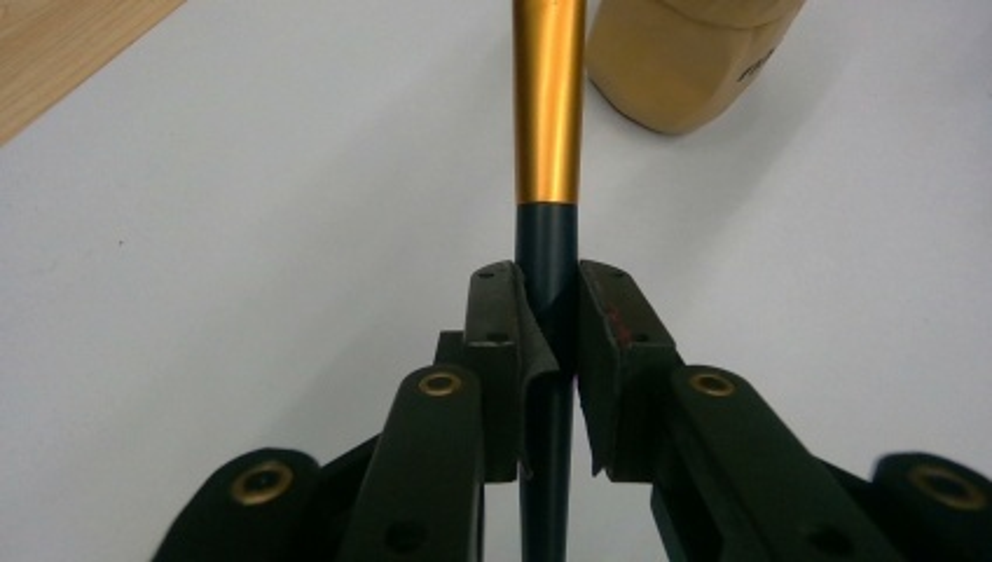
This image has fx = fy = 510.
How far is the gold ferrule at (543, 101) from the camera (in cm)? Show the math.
Physical span ≈ 1.1 cm
Endpoints: (515, 101), (581, 101)
Apparent span = 581 - 515 = 66 px
Distance = focal length × physical span / apparent span = 510 × 1.1 / 66 = 8.5 cm
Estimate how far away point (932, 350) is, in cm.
19.9
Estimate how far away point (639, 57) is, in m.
0.19
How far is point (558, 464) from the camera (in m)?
0.09
